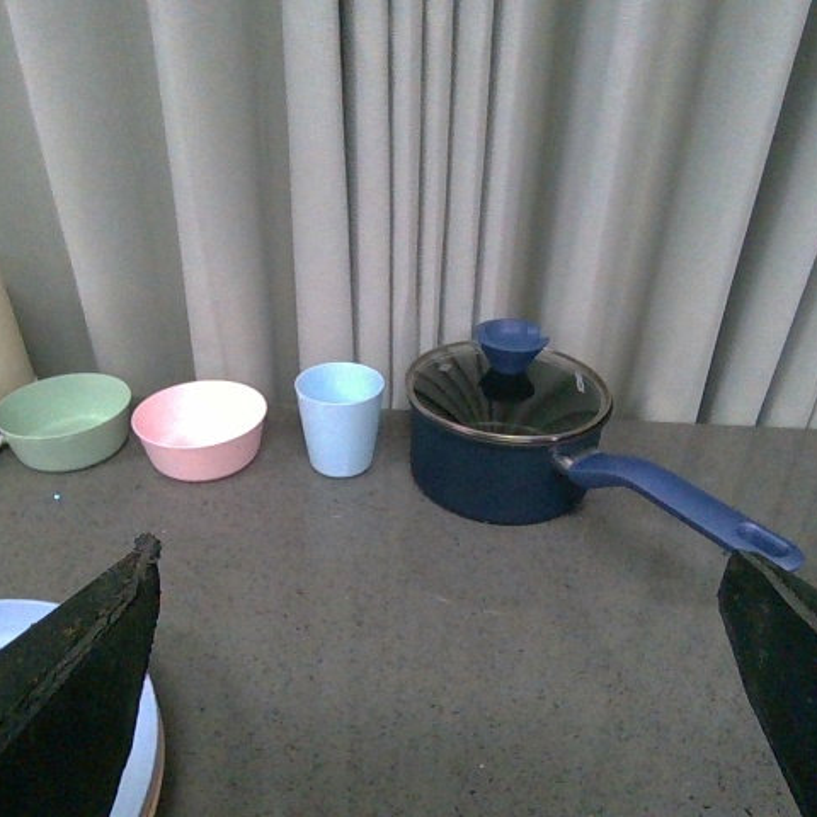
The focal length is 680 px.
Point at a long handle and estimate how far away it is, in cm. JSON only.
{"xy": [678, 506], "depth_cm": 40.1}
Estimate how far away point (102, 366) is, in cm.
68.8
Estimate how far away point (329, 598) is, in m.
0.461
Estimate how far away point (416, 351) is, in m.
0.652
